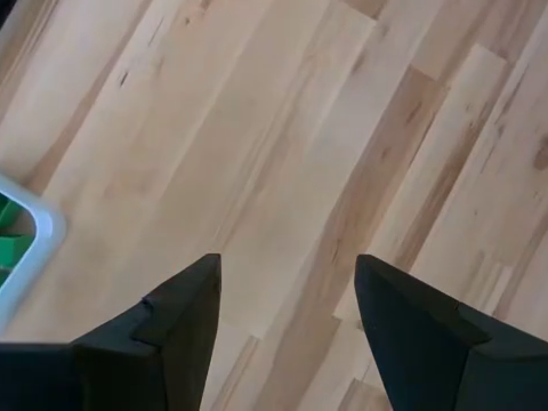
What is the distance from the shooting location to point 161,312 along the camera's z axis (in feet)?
0.23

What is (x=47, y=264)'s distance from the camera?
0.30 meters

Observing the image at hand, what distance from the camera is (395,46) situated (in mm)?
336

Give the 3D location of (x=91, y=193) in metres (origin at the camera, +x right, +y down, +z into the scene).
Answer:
(-0.153, -0.010, 0.305)

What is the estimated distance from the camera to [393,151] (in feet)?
1.10

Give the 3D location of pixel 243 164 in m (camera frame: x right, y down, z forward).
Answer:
(-0.026, -0.035, 0.319)

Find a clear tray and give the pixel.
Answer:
[39, 220]

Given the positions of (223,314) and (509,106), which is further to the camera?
(509,106)

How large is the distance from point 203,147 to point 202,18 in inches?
4.41

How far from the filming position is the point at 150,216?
31.0 cm

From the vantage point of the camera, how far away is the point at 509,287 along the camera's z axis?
0.34 m

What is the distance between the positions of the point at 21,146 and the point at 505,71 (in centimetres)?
43.3

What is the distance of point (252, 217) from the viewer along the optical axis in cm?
32.0

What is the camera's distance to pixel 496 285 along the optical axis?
343 mm

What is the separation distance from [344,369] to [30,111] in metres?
0.35

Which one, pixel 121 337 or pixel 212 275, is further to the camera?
pixel 212 275

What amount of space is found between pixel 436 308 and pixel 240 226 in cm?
25.3
